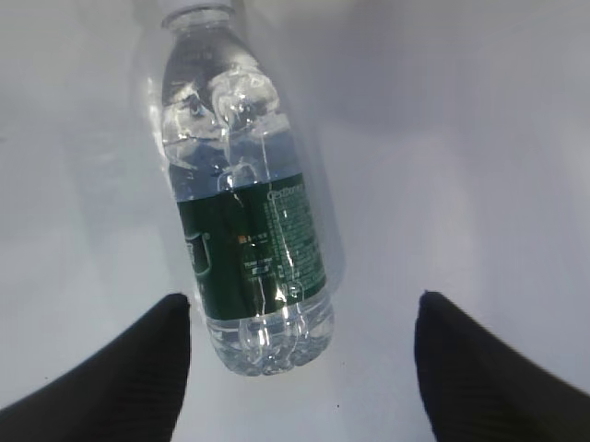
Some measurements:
estimated depth of the point at 289,98 (mm)	238
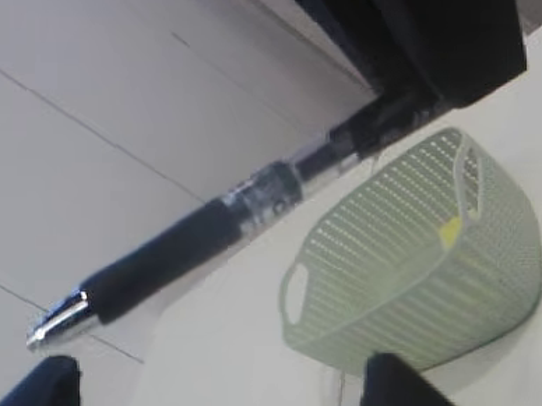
estimated depth of the point at 532,290 (mm)	501
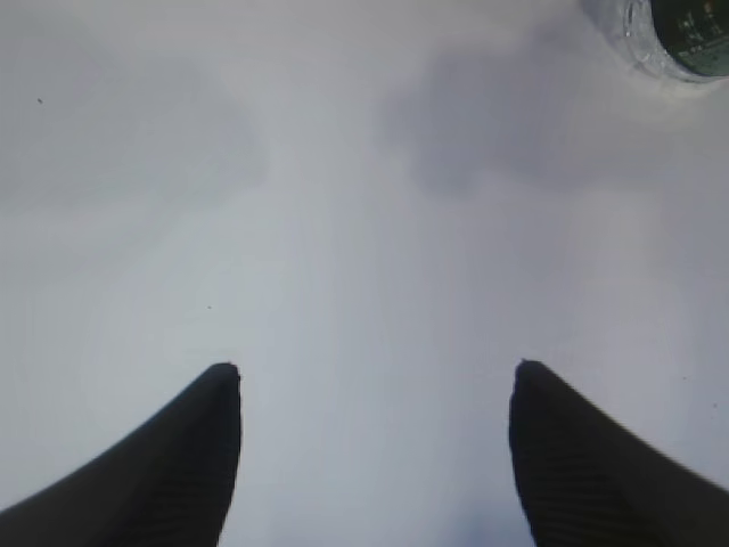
estimated depth of the point at 269,341 (mm)	269
